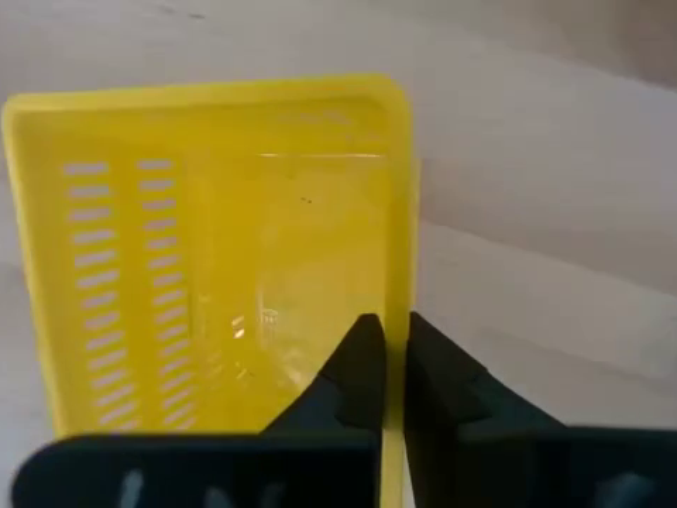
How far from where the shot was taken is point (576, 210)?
22.8 cm

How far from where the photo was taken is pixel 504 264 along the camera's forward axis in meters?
0.239

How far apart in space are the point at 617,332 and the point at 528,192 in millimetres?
91

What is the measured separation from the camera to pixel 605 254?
23.1cm

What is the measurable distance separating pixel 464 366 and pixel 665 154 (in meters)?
0.210

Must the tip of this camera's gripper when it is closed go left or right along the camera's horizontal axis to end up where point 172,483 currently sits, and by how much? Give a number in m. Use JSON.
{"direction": "left", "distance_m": 0.025}

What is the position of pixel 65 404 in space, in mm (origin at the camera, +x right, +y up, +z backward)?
(-86, -47, -143)

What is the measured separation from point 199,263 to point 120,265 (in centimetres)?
4.0

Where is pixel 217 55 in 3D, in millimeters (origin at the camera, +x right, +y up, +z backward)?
(-62, 102, -233)

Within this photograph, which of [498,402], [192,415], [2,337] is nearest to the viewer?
[498,402]

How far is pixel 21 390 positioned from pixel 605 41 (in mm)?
398

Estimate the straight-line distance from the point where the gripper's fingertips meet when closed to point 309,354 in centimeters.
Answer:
11.3

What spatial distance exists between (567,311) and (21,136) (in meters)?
0.248

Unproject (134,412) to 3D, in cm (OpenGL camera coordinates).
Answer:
(-7.5, -5.8, -16.6)

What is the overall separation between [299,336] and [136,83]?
161 millimetres

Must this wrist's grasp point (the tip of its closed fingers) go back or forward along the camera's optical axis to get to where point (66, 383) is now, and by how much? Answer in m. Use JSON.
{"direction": "forward", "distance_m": 0.034}

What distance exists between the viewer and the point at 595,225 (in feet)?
0.749

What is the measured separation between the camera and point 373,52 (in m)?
0.223

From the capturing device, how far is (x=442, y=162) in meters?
0.231

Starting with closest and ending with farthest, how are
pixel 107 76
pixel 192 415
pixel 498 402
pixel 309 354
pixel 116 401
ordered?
pixel 498 402
pixel 116 401
pixel 192 415
pixel 309 354
pixel 107 76

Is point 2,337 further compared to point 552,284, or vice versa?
point 2,337

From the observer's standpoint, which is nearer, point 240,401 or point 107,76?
point 240,401

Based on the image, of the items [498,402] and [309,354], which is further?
[309,354]

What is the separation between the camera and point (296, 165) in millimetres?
197

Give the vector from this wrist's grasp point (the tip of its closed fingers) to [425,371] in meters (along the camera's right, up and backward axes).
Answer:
(0.002, -0.001, 0.037)

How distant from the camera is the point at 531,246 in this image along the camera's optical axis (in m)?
0.235

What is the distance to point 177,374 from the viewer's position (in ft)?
0.606
